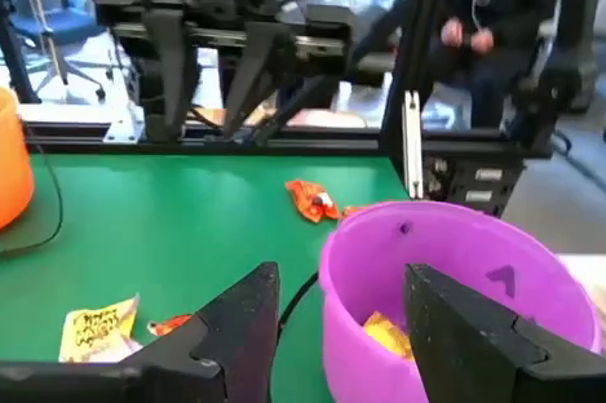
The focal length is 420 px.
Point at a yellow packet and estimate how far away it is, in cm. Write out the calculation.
Pixel: (94, 330)
Edges: (61, 341), (133, 323)
Size in pixels = √((133 - 61)² + (341 - 323)²) = 74 px
True size ≈ 6.1 cm
Distance = focal length × true size / size in pixels = 420 × 6.1 / 74 = 34.6 cm
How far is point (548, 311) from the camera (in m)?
0.301
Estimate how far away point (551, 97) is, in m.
0.642
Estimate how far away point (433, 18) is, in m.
0.544
